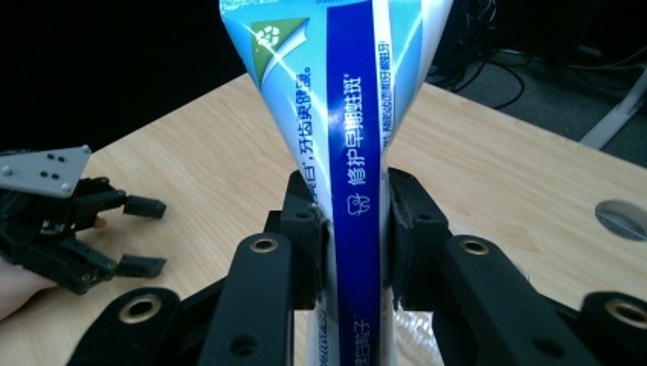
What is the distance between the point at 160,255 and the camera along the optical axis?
0.346 m

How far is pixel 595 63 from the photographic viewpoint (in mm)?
1526

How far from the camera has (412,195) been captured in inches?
3.41

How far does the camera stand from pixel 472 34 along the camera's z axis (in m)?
1.529

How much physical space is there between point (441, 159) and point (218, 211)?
26.7 cm

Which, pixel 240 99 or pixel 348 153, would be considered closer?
pixel 348 153

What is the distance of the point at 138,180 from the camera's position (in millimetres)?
422

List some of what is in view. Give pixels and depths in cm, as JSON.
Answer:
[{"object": "tube", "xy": [357, 144], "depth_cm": 7.9}]

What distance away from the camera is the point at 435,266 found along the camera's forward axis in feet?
0.246

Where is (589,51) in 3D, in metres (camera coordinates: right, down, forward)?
(1.274, -0.630, 1.573)

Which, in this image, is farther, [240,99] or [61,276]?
[240,99]

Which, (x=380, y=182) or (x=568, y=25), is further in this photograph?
(x=568, y=25)

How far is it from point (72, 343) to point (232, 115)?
1.083ft

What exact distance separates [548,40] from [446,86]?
0.428 meters

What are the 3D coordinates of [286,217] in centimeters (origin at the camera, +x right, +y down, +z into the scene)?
(-0.9, 0.8, 7.8)

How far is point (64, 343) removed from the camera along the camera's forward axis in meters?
0.293

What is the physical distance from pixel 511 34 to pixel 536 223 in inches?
66.32

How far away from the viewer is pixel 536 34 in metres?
1.469
